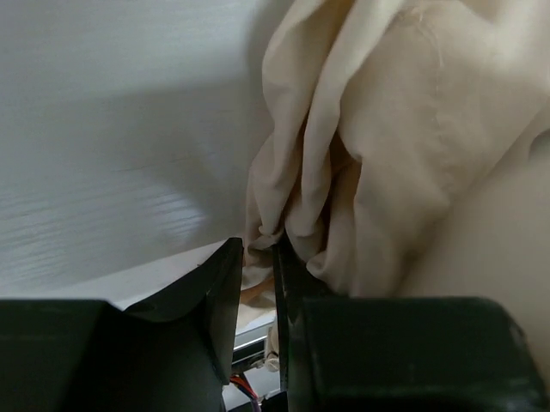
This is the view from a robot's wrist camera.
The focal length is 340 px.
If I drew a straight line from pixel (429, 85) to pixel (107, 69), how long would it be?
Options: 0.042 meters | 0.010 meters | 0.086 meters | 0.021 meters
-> 0.086 meters
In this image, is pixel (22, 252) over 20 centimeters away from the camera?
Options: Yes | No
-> No
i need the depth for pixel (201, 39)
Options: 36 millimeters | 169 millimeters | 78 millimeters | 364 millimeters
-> 78 millimeters
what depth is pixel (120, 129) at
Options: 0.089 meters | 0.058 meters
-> 0.089 meters
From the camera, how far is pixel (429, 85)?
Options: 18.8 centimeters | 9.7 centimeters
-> 9.7 centimeters
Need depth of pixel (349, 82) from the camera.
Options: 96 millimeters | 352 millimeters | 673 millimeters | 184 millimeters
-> 96 millimeters
